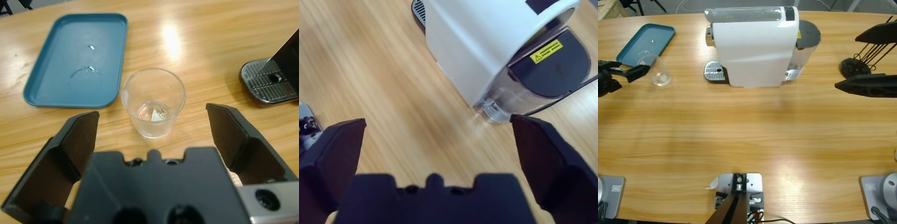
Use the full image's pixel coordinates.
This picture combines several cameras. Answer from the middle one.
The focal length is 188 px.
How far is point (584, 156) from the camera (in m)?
0.377
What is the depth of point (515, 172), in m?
0.366
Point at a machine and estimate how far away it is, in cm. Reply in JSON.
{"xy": [495, 28], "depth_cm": 21.2}
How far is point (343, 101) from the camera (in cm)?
38.0
